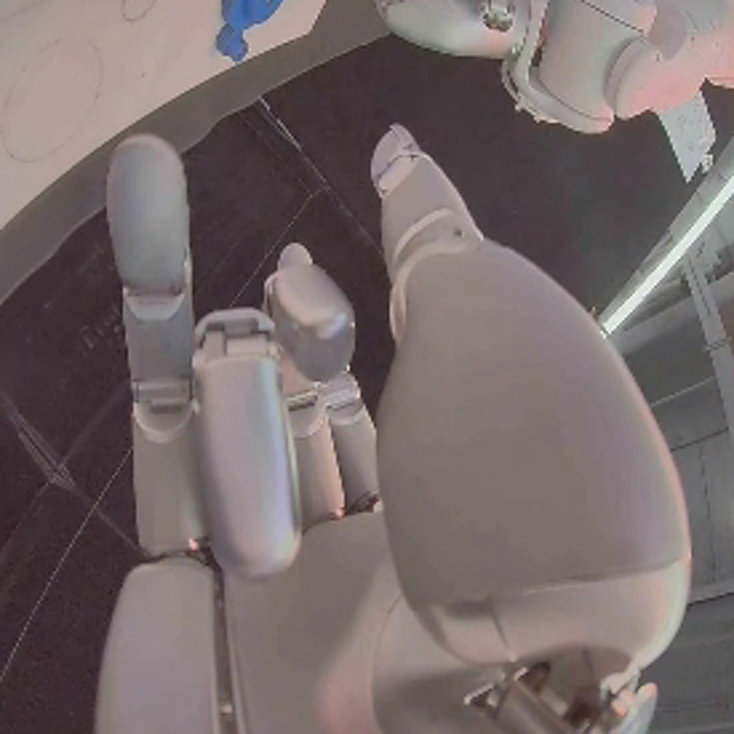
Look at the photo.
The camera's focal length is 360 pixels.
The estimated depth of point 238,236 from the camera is 85.3 cm.
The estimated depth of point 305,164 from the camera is 101.0 cm.
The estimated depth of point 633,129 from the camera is 79.5 cm.
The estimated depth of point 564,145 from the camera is 87.5 cm.
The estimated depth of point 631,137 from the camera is 81.2 cm.
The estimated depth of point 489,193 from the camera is 99.3 cm.
